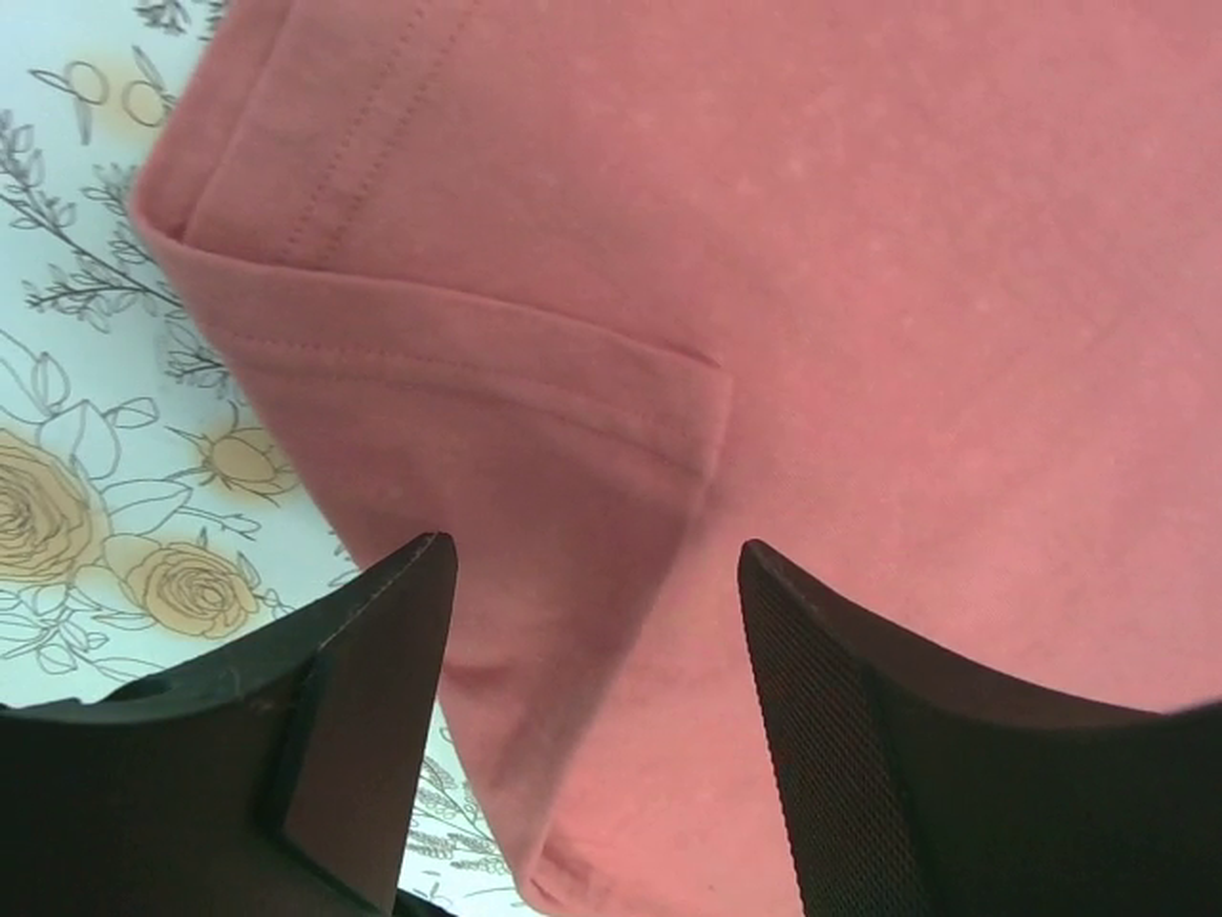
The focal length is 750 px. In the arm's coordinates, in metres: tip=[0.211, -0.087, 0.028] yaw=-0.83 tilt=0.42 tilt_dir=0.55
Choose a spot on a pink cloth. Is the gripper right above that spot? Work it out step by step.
Pink cloth: pixel (621, 291)
Spot straight below the gripper: (584, 521)
Error right in the picture ≈ 0.008 m
Error up in the picture ≈ 0.050 m
Picture right, in the arm's axes = (cos(yaw), sin(yaw)) = (cos(-0.83), sin(-0.83)) = (0.675, -0.738)
Picture up, in the arm's axes = (-sin(yaw), cos(yaw)) = (0.738, 0.675)
Move = error right × picture right + error up × picture up = 0.008 × (0.675, -0.738) + 0.050 × (0.738, 0.675) = (0.042, 0.028) m
New position = tip + move = (0.211, -0.087) + (0.042, 0.028) = (0.253, -0.059) m
Distance to move = √(0.042² + 0.028²) = 0.050 m
Lined up (within 0.02 m)? 0.050 ≥ 0.02, so no
